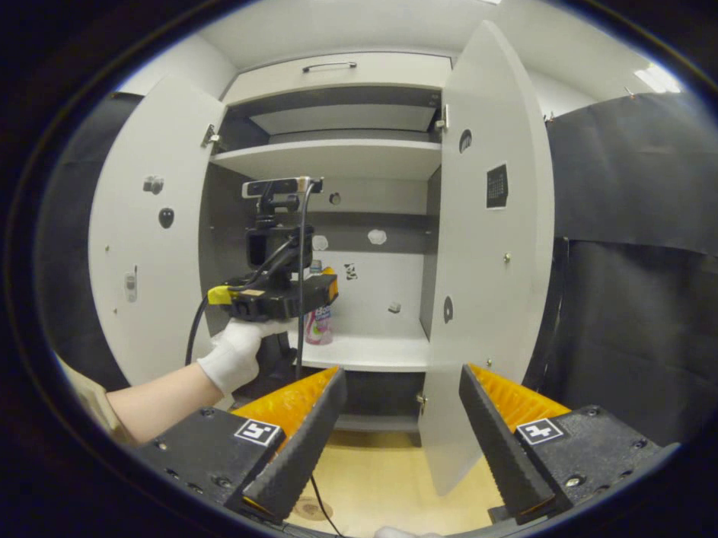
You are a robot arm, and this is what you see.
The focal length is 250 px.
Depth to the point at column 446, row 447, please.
250 mm
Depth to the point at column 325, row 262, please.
656 mm
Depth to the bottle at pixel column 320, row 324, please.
507 mm
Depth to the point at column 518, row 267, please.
143 mm
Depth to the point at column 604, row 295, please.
487 mm
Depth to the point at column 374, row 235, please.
634 mm
